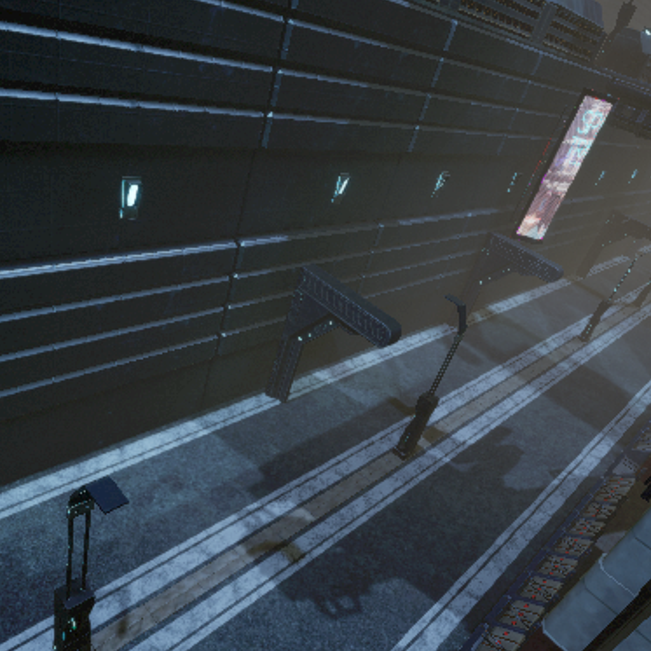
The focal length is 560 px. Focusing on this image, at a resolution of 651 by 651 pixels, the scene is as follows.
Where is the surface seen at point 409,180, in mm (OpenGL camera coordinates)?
(2760, 4683, -18812)

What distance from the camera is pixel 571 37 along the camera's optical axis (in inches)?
866

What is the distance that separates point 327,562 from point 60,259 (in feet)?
31.2

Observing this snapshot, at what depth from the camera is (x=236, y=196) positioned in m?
13.7

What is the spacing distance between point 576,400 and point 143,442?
18.9 meters

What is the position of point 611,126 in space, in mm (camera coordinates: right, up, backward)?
(13350, 9148, -26853)

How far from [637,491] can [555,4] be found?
17557 millimetres

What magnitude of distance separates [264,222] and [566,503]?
537 inches

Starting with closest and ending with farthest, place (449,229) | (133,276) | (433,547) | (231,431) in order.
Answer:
(133,276)
(433,547)
(231,431)
(449,229)

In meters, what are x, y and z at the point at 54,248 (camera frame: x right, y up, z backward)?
(-5.28, 1.45, -11.04)

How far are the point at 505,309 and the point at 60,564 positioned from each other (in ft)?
85.0

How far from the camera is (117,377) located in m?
13.7

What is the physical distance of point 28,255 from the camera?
10.7 meters

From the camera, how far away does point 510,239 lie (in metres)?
25.2

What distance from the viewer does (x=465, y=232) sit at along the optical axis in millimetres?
23983

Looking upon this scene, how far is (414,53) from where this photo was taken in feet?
50.4

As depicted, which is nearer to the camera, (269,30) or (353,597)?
(269,30)

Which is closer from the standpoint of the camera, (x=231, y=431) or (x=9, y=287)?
(x=9, y=287)

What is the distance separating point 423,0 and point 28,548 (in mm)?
16434

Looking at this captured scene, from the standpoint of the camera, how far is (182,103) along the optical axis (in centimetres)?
1132

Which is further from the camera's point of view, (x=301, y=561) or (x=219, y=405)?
(x=219, y=405)

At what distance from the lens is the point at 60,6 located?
886 centimetres

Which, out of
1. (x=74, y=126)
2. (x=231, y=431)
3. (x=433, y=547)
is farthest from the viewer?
(x=231, y=431)
